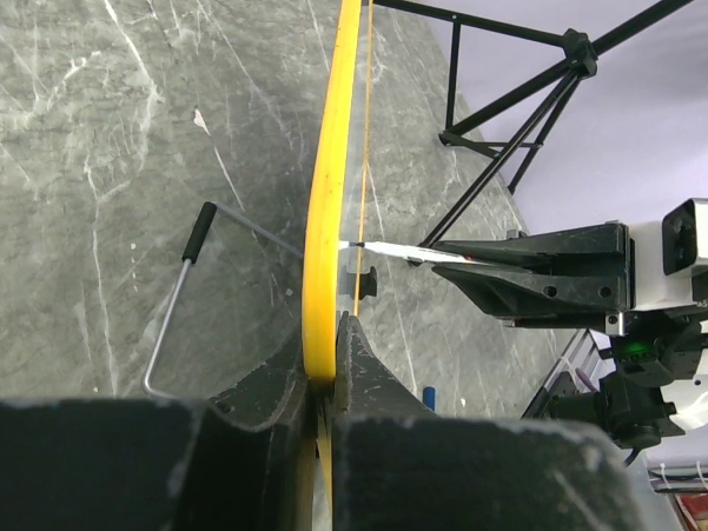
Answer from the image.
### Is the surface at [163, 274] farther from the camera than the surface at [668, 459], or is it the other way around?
surface at [668, 459]

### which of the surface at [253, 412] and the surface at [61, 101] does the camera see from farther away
surface at [61, 101]

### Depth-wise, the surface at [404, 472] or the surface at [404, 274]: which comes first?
surface at [404, 472]

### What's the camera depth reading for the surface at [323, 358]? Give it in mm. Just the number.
96

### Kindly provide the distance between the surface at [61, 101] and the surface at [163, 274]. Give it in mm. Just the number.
134

